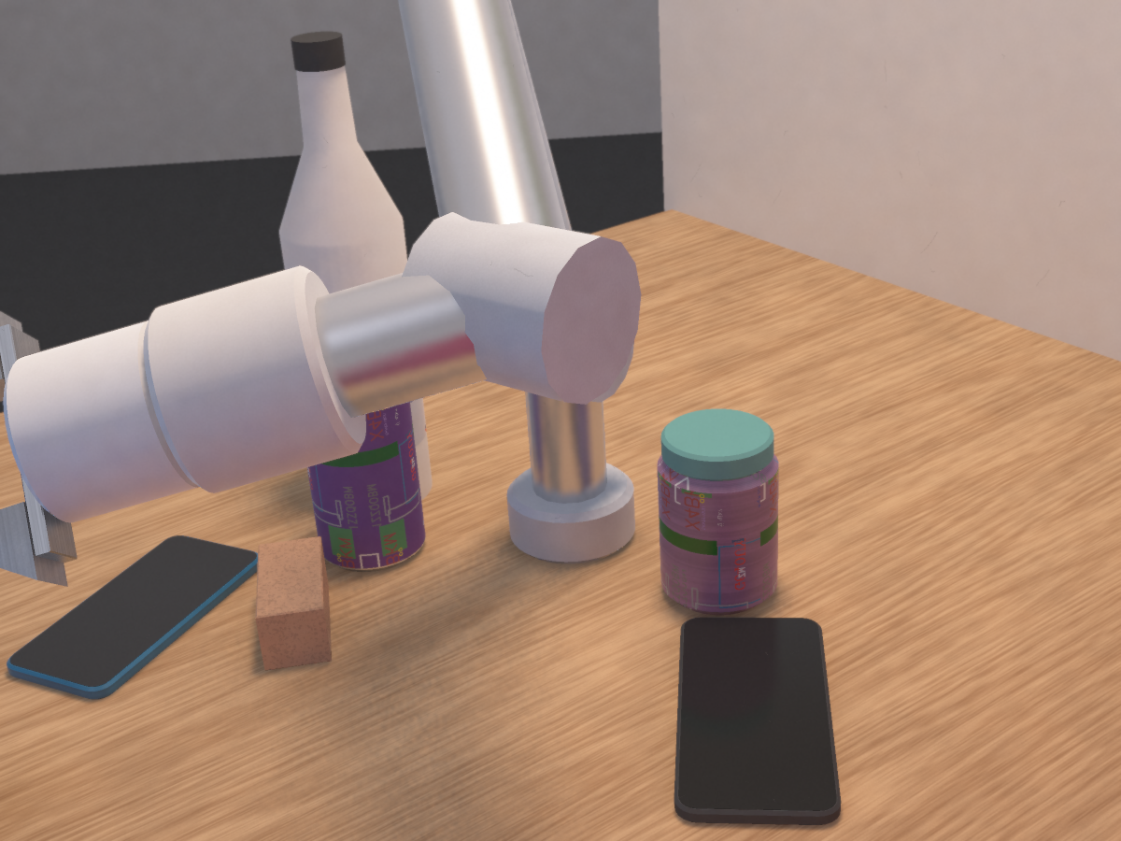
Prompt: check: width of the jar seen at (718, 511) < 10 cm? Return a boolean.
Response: True

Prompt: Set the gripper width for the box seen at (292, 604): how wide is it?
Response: About 3.9 cm.

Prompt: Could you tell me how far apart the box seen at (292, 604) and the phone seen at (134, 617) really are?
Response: About 11.2 cm.

